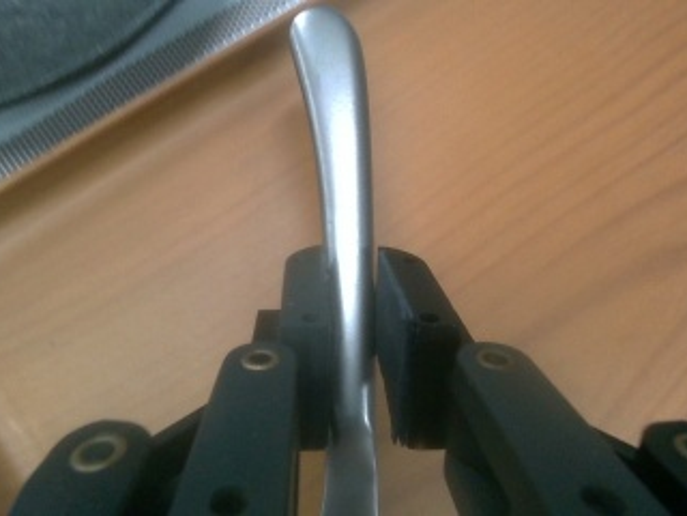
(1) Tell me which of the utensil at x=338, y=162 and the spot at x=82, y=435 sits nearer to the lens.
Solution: the spot at x=82, y=435
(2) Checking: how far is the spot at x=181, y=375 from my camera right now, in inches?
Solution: around 5.0in
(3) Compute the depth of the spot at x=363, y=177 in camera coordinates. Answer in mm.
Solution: around 97mm
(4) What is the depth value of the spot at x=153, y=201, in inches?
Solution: around 5.3in
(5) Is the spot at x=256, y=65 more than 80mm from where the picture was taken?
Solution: yes
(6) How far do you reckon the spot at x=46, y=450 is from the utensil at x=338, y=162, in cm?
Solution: around 10.6cm
